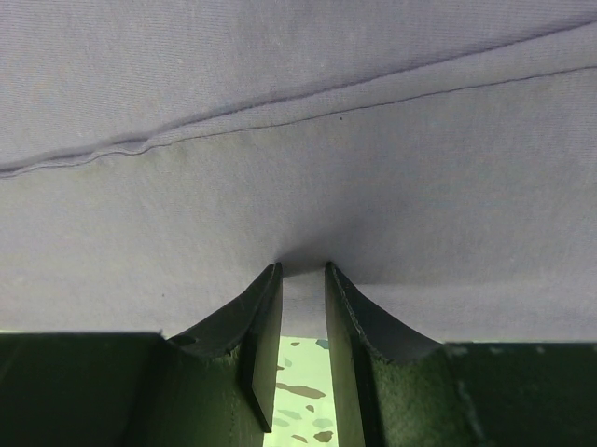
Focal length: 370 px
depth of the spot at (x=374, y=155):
11.9 cm
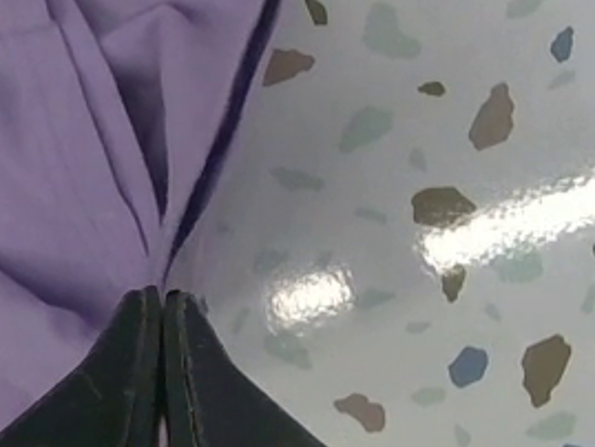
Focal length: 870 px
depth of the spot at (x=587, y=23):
29.2 cm
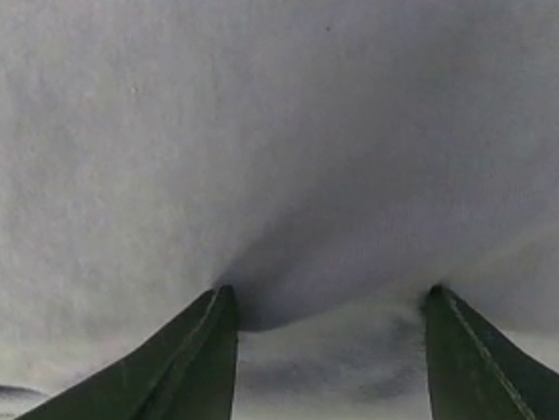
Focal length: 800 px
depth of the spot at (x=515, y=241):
14.0 cm
